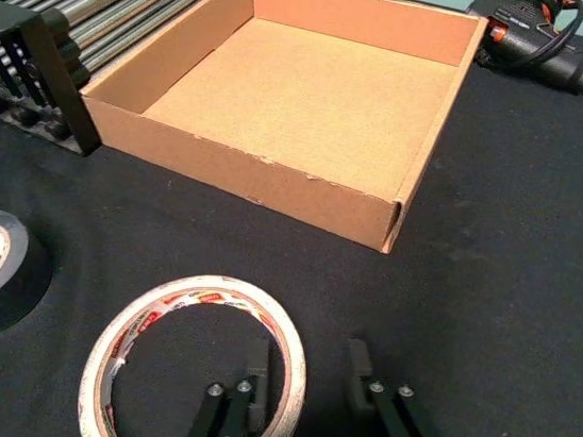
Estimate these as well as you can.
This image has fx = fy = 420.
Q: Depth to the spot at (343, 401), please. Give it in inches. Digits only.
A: 6.7
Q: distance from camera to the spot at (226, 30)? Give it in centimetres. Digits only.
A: 35.4
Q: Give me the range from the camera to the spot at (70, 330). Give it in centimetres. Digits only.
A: 19.4
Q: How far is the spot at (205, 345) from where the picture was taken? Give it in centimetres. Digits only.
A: 18.8
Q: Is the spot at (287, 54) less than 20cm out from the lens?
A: no
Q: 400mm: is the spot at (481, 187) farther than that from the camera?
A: no
